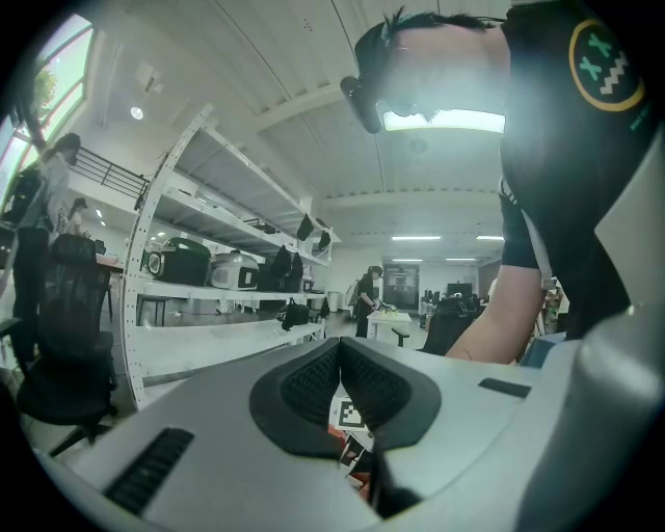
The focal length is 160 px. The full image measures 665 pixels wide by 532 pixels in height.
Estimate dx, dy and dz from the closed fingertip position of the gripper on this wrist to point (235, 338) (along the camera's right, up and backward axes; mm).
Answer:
(-772, -533, -918)

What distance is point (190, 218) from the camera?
0.716 metres

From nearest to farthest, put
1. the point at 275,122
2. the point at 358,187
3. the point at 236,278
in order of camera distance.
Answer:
the point at 236,278, the point at 275,122, the point at 358,187

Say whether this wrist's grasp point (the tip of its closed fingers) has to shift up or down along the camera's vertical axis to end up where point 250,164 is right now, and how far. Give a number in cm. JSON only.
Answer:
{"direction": "up", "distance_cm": 69.2}

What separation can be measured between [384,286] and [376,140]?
5.045 metres

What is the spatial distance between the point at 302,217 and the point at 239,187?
0.695 meters

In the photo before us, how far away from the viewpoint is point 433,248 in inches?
200.20

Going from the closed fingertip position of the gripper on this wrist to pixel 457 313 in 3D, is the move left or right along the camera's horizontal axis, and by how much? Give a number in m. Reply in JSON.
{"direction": "right", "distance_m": 0.924}

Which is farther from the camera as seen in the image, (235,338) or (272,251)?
(272,251)

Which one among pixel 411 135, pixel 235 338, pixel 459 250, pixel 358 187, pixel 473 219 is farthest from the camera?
pixel 459 250

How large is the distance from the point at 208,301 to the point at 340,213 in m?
3.660

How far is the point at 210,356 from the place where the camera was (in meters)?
0.667

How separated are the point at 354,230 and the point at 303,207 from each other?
7.398 feet

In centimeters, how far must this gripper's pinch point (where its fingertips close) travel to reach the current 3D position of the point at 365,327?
255.0

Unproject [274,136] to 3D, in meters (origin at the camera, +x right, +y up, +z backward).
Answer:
(-0.738, 1.570, -1.572)

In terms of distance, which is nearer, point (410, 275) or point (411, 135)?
point (411, 135)

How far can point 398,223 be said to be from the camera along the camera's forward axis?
12.225 ft

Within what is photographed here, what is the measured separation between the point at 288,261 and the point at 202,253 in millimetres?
593

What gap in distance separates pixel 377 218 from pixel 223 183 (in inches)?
127.50

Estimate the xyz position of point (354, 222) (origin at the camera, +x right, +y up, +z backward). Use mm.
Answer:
(531, 1027, -3946)

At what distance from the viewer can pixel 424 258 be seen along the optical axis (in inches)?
204.35

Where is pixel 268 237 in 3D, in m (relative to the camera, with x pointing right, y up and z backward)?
(-0.471, 0.182, -1.070)

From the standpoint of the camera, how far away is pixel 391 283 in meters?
5.774

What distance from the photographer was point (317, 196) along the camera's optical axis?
271.0cm

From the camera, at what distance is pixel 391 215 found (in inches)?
132.44

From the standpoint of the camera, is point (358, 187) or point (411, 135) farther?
point (358, 187)

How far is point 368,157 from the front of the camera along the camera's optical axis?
1866mm
